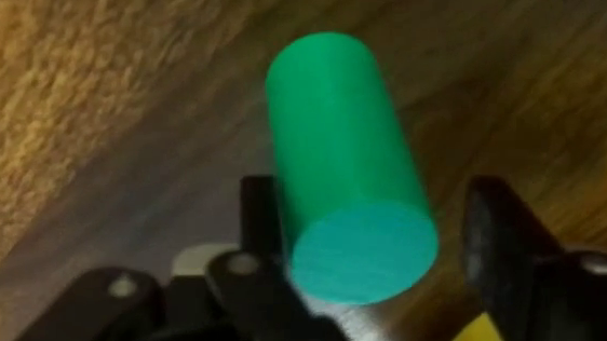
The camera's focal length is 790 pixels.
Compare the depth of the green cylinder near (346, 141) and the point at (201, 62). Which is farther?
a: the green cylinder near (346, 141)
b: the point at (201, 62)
b

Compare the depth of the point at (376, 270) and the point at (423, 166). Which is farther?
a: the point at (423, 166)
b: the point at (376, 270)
a

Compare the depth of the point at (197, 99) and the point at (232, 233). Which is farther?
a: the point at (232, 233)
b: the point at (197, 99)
a

